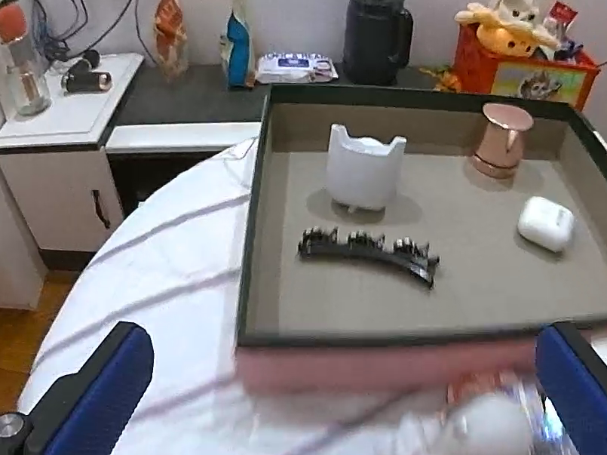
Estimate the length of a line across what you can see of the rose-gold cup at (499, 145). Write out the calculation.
Actual span: about 6.5 cm
Edges: (491, 178), (511, 105)
Span in pixels = sqrt((511 - 491)^2 + (178 - 105)^2) = 76 px
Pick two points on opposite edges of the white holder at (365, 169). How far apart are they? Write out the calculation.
Actual span: about 5.4 cm
Edges: (326, 164), (400, 177)
Span in pixels = sqrt((400 - 326)^2 + (177 - 164)^2) = 75 px
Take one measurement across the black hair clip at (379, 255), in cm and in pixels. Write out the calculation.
Actual span: about 9.3 cm
Edges: (302, 237), (437, 269)
Span in pixels = sqrt((437 - 302)^2 + (269 - 237)^2) = 139 px
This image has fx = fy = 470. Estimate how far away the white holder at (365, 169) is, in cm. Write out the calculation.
Distance from the camera = focal length * actual span / span in pixels = 470 * 5.4 / 75 = 33.8 cm
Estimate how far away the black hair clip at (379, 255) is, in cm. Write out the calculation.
Distance from the camera = focal length * actual span / span in pixels = 470 * 9.3 / 139 = 31.4 cm
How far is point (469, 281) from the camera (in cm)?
30.2
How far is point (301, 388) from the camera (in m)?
0.24
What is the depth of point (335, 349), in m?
0.21
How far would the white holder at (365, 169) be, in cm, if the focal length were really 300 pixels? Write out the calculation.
Distance from the camera = focal length * actual span / span in pixels = 300 * 5.4 / 75 = 21.6 cm
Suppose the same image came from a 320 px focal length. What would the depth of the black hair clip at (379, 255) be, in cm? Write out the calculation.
Distance from the camera = focal length * actual span / span in pixels = 320 * 9.3 / 139 = 21.4 cm
